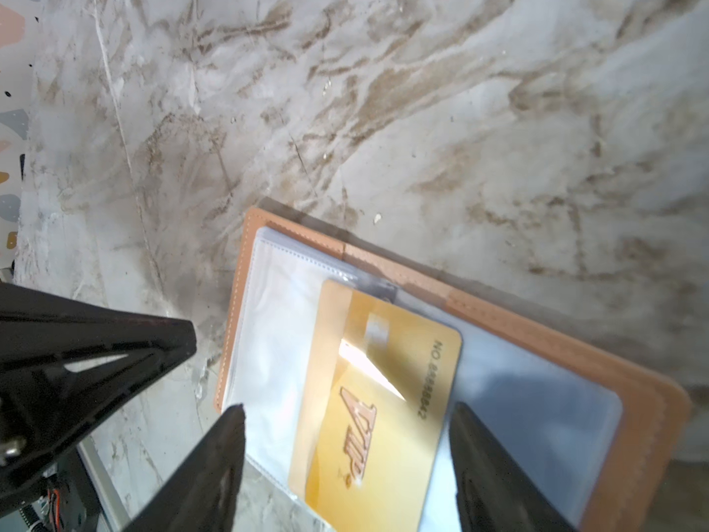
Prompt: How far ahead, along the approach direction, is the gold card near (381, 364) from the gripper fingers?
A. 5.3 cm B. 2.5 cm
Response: B

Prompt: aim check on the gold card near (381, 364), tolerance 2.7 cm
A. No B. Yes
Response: B

